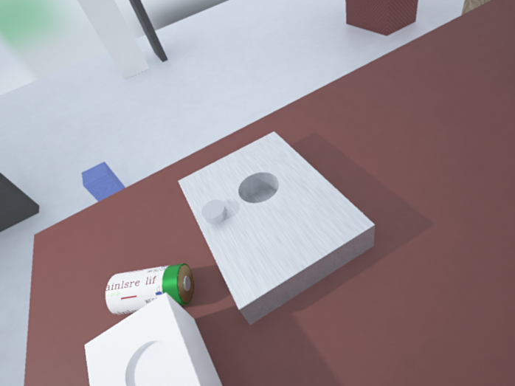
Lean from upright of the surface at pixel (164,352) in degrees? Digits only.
90
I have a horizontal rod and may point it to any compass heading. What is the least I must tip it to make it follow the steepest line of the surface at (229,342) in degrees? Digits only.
0
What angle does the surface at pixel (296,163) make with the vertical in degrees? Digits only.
90
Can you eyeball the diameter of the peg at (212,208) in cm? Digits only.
2
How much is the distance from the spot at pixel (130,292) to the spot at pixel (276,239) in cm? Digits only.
12
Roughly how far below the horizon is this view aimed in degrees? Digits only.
45
